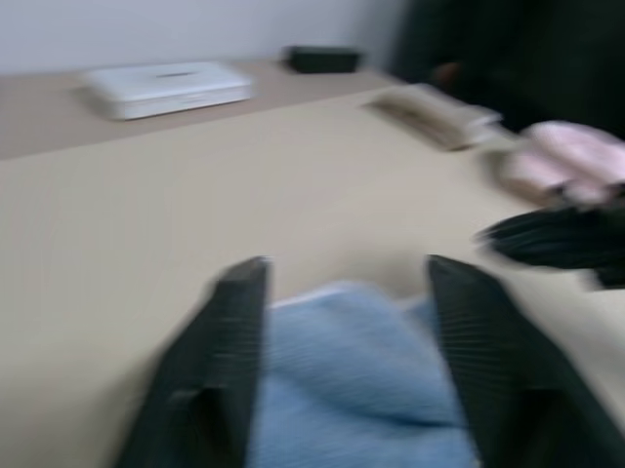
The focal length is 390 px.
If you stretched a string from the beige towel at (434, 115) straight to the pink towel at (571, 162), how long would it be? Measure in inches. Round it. About 7 inches.
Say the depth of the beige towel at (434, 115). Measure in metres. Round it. Somewhere near 0.56 metres.
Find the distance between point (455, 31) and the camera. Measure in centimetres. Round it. Roughly 82 centimetres.
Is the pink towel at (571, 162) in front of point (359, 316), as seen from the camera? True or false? False.
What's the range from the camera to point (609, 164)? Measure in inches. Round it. Around 18 inches.
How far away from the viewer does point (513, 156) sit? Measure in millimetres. 523 millimetres or so.
